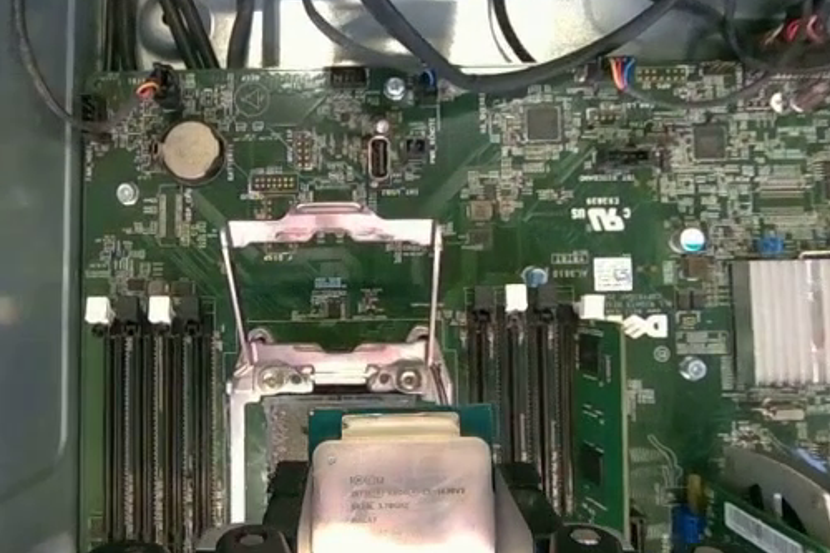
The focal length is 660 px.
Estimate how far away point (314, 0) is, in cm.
25.0
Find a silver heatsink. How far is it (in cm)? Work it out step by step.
Location: (807, 321)
Endpoints: (807, 258), (812, 384)
Apparent span = √((812 - 807)² + (384 - 258)²) = 126 px
Real span ≈ 4.1 cm
Depth = focal length · real span / apparent span = 660 · 4.1 / 126 = 21.5 cm
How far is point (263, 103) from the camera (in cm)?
23.3
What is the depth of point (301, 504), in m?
0.131
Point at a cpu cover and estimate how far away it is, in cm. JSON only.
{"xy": [331, 223], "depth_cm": 22.8}
